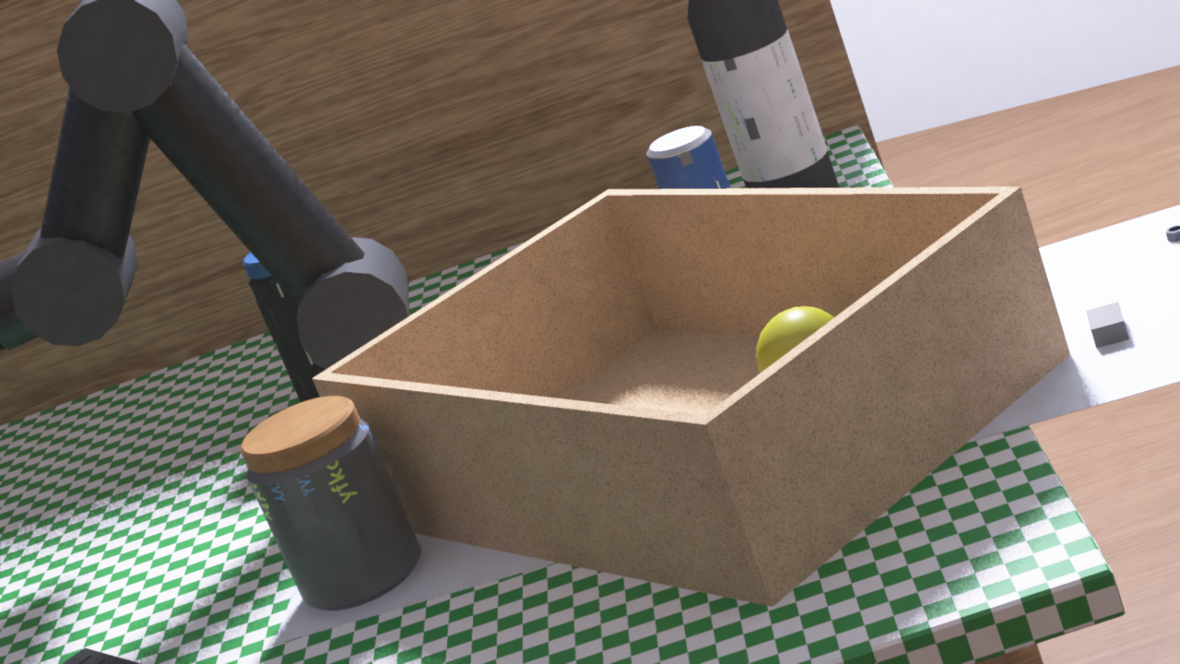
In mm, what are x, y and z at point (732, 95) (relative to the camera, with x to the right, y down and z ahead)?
(118, -196, 1773)

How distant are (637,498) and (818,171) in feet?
1.994

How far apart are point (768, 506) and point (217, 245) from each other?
93.6cm

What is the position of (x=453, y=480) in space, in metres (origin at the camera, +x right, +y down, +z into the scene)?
(-0.090, 0.098, 1.411)

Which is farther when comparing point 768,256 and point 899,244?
point 768,256

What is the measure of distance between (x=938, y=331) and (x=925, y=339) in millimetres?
13

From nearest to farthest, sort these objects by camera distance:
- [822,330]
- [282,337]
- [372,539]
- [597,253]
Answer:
[822,330] → [372,539] → [597,253] → [282,337]

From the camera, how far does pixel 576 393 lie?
161.1 cm

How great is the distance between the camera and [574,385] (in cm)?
162.3

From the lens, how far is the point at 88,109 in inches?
61.42

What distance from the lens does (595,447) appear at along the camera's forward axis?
4.157 feet

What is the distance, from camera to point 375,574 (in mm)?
1401

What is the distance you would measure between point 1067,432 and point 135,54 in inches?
57.91

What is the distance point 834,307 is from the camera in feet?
4.954

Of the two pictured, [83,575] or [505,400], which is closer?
[505,400]

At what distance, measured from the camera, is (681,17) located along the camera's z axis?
6.390 ft

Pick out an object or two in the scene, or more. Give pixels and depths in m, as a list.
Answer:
- jar (330, 503): 1.380 m

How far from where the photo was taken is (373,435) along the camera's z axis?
57.45 inches
